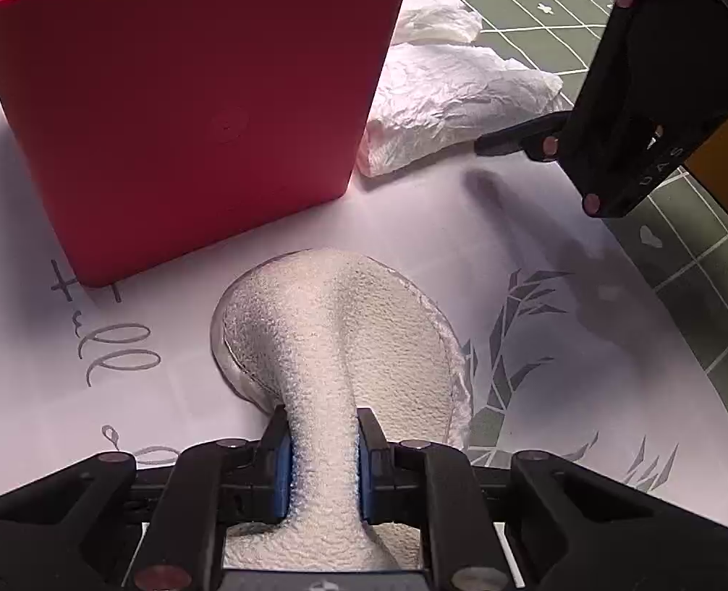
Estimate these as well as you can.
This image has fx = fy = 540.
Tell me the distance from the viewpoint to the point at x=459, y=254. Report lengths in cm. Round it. Maybe 22 centimetres.
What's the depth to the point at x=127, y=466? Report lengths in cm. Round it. Roughly 9 centimetres from the viewpoint.
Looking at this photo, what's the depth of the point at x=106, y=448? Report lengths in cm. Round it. I'd say 15 centimetres.
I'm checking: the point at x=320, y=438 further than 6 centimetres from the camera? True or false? true
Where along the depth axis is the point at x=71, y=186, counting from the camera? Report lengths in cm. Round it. The camera is 13 centimetres from the point at x=71, y=186.
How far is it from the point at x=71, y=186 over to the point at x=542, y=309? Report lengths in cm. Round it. Around 18 centimetres, point to point.
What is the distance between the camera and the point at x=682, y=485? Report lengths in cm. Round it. It's roughly 19 centimetres from the lens.
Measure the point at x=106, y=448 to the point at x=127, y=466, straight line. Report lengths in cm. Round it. Just about 7 centimetres.
